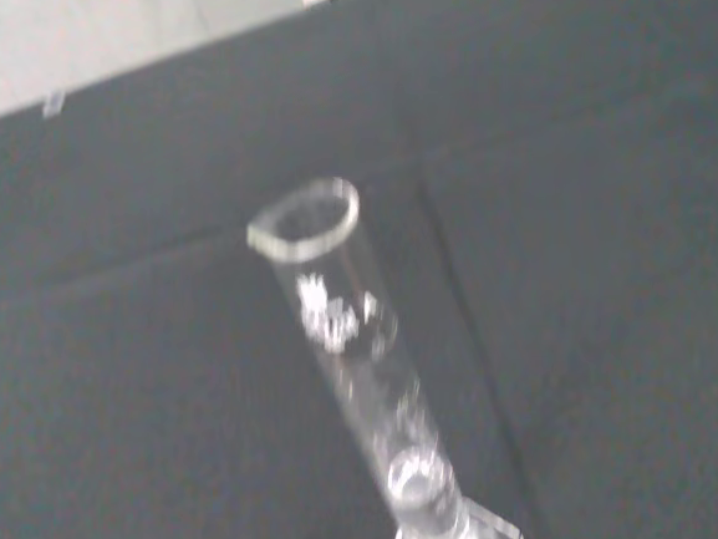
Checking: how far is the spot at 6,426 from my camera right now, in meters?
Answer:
About 0.480 m.
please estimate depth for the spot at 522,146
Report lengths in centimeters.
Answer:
53.9 cm, roughly.
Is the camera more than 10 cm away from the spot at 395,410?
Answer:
Yes.
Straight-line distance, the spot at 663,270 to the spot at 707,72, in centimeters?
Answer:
Roughly 19.9 cm in a straight line.
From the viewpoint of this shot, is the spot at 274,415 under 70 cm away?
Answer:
Yes.
